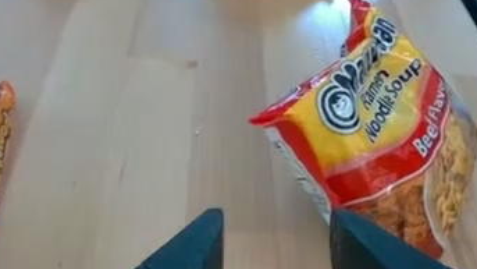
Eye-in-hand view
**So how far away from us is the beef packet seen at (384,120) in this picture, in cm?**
21.6cm

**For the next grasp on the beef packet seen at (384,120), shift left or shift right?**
Right

